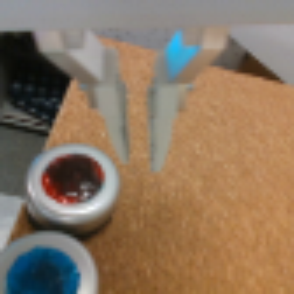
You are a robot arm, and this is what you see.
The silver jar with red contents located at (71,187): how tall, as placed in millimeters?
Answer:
around 41 mm
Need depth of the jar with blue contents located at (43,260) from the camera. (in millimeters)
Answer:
around 224 mm
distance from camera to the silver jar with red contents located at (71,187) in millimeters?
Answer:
around 260 mm
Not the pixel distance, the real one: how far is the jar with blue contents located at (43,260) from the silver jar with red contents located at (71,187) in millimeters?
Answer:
around 55 mm
